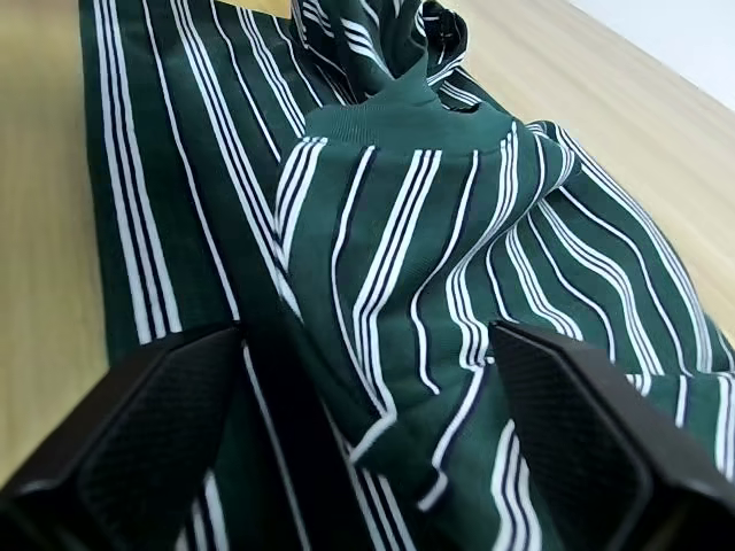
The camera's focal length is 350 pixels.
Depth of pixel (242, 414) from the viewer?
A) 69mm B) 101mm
B) 101mm
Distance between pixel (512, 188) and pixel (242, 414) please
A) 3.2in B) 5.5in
B) 5.5in
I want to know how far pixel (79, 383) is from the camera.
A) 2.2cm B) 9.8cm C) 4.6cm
B) 9.8cm
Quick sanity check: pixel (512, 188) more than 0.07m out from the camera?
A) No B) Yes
B) Yes
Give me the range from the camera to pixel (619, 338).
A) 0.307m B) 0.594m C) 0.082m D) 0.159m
D) 0.159m
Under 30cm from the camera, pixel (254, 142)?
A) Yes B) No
A) Yes
